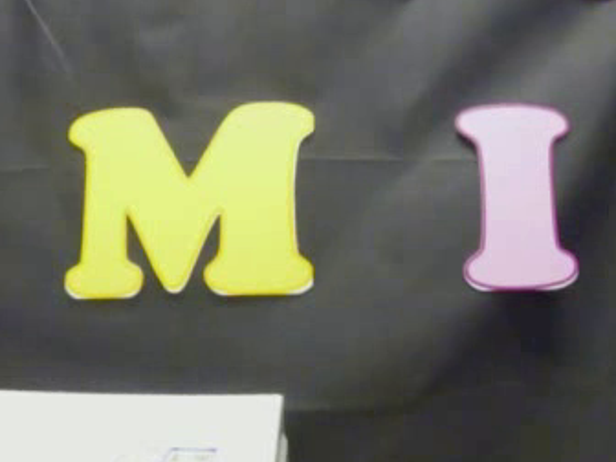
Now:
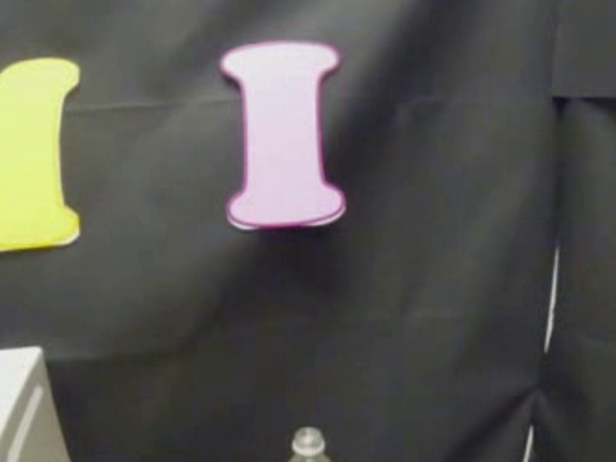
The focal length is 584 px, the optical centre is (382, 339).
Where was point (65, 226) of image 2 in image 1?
[298, 275]
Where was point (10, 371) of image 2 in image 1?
[261, 418]
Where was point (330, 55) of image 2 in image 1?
[560, 121]
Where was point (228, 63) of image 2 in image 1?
[463, 123]
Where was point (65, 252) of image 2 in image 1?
[295, 301]
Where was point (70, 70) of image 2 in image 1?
[304, 117]
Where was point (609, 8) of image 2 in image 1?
out of view
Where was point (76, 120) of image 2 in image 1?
[310, 168]
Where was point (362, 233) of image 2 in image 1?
[584, 299]
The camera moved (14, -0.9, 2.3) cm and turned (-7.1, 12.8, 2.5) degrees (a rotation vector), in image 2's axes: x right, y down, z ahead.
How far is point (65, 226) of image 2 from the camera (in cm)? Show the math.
Same point in image 1: (298, 275)
Lens distortion: too large to triangulate
Depth: about 69.7 cm
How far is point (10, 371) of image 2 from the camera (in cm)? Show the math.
Same point in image 1: (261, 418)
Lens distortion: too large to triangulate
Depth: about 54.3 cm
